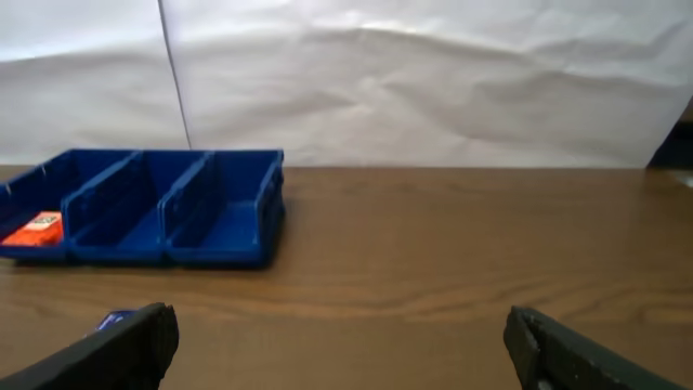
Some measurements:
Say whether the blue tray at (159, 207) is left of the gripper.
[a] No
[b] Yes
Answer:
[b]
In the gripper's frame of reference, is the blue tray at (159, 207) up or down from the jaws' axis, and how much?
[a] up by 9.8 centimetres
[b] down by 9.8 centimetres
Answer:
[b]
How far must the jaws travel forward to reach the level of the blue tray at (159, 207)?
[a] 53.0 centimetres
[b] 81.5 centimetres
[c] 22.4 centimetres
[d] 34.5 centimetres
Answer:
[c]
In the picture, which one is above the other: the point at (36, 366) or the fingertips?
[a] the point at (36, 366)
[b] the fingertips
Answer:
[b]
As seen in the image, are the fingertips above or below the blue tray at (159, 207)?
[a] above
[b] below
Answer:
[b]
